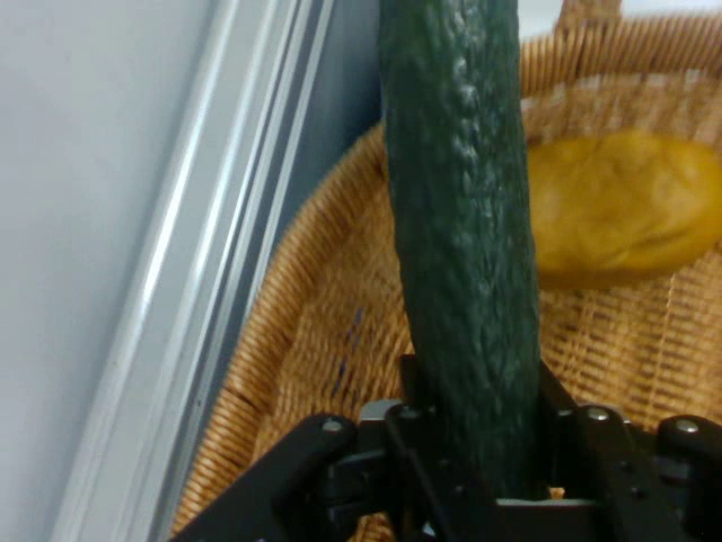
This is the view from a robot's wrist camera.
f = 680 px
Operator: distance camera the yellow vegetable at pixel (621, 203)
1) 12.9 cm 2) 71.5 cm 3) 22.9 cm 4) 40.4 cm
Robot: 3) 22.9 cm
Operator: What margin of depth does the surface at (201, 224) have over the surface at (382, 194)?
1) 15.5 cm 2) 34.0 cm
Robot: 1) 15.5 cm
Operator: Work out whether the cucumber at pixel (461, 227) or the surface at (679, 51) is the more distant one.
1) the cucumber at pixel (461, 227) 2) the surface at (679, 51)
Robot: 2) the surface at (679, 51)
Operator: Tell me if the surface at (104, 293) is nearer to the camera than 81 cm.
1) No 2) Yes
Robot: 2) Yes
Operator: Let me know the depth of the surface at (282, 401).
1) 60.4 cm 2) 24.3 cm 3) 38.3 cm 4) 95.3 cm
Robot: 2) 24.3 cm
